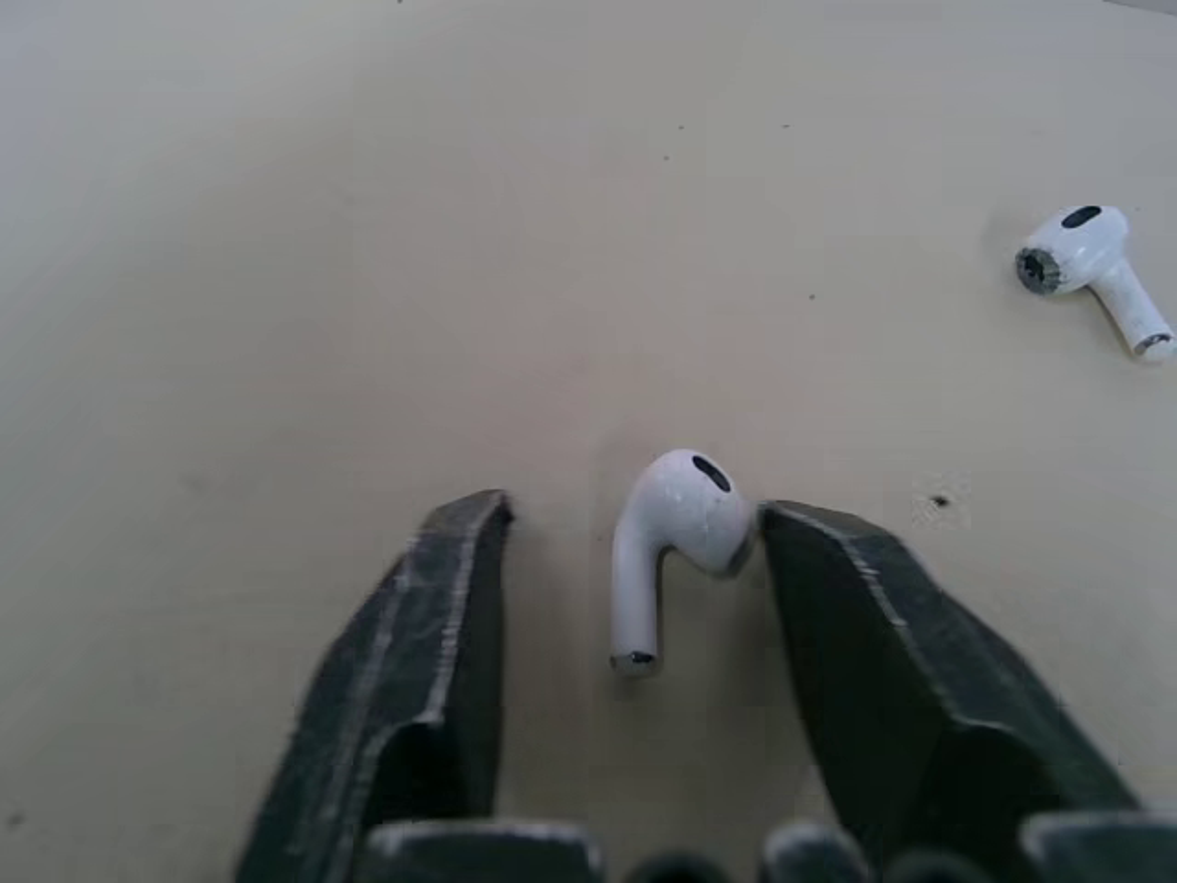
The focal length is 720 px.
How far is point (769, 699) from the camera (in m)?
0.095
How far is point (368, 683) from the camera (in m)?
0.061
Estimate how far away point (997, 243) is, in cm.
13.5
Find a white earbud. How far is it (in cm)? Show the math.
Location: (666, 541)
Opposite edges: (611, 615), (728, 477)
Size in the image = sqrt((728 - 611)^2 + (615 - 477)^2) = 181 px
Physical size ≈ 2.4 cm
Distance = focal length * physical size / size in the image = 720 * 2.4 / 181 = 9.5 cm
